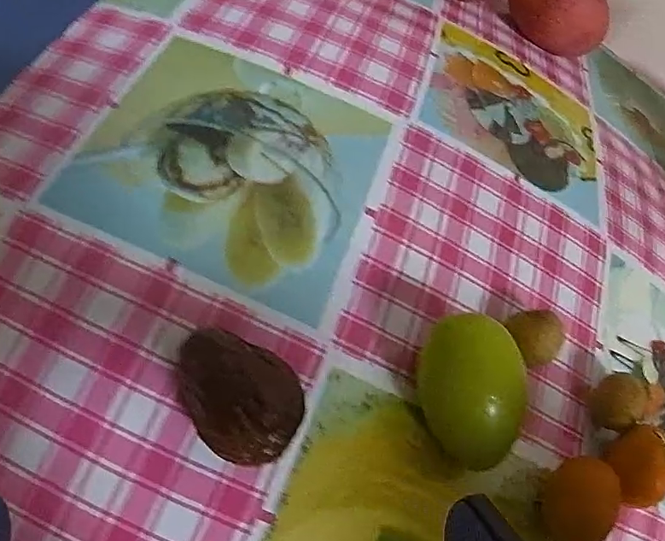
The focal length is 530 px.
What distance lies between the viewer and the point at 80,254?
0.167 metres

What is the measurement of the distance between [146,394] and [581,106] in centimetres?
32.9

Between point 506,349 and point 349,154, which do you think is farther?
point 349,154

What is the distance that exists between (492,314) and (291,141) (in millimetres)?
110

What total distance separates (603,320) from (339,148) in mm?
151

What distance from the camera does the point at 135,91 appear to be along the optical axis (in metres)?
0.209

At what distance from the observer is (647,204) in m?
0.292

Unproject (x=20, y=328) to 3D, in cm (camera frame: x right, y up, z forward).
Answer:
(-10.1, -1.7, 14.9)

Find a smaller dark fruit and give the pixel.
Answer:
(239,400)

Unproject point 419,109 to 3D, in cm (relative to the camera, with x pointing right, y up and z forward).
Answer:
(4.6, 8.0, 25.3)

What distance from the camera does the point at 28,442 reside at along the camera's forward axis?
13.4 centimetres

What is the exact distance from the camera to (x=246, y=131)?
0.215 meters

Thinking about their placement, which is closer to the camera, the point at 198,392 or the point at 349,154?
the point at 198,392

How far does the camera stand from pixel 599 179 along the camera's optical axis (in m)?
0.283

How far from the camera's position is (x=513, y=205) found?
245 mm

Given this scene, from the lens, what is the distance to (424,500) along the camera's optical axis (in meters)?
0.168

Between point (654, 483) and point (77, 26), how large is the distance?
33.5 cm

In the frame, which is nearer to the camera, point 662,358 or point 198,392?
point 198,392
